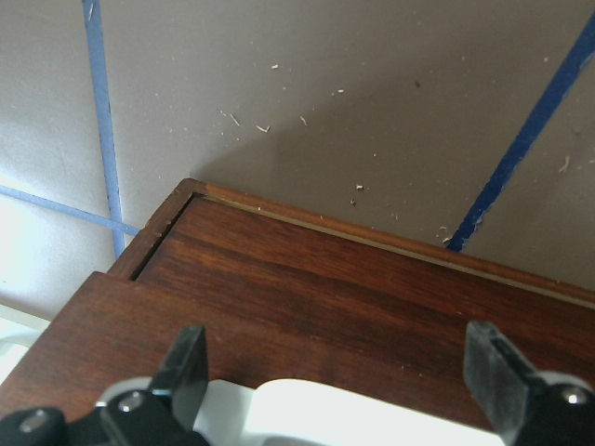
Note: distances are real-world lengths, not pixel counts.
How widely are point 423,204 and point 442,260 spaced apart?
3.9cm

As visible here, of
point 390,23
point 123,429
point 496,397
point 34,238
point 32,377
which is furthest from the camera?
point 34,238

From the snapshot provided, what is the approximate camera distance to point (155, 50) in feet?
0.810

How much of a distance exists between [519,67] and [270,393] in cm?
18.9

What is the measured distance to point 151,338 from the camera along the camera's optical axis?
0.601 feet

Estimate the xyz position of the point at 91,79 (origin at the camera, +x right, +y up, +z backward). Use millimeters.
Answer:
(-130, 91, -268)

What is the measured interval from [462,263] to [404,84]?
0.402 feet

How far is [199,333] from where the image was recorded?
0.130m

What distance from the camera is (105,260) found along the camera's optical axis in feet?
1.297

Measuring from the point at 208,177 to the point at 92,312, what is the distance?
13.5 cm

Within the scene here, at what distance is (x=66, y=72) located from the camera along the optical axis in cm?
26.8

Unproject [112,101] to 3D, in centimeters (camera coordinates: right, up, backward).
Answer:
(-12.1, 7.9, -27.7)

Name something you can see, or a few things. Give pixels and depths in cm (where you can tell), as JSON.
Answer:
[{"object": "white handle", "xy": [308, 409]}, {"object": "drawer", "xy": [326, 288], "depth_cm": 24.4}]

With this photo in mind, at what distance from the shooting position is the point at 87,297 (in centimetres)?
19.1

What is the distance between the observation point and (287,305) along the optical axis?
22.6cm

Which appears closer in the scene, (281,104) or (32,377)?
(32,377)

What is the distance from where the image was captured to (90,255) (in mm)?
393
